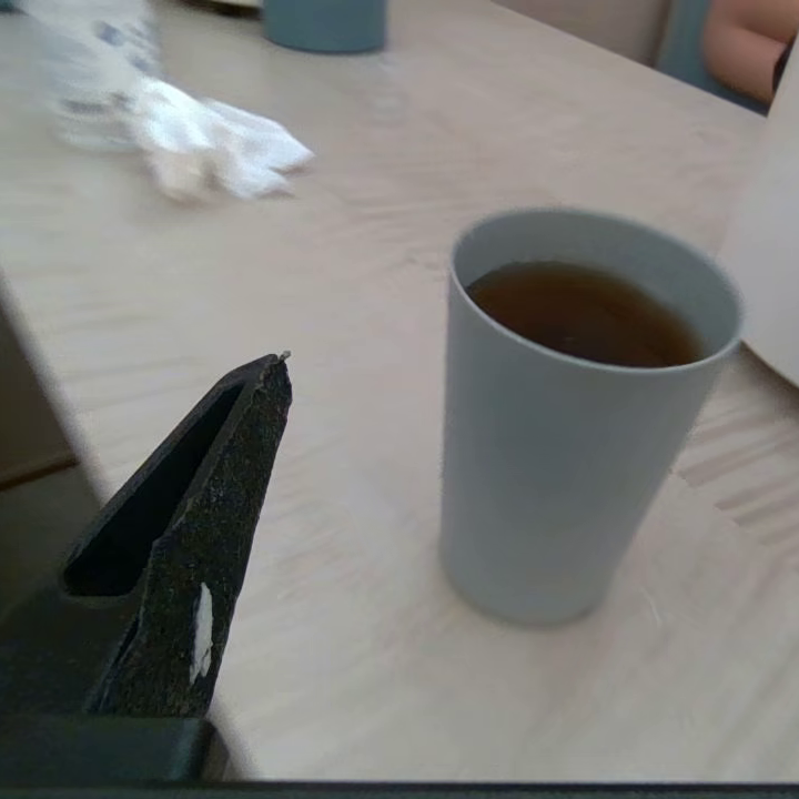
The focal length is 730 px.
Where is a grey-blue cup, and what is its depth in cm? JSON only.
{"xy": [567, 422], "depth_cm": 18.0}
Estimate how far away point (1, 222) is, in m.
0.404
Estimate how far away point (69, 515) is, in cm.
119.3
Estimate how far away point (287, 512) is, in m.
0.276
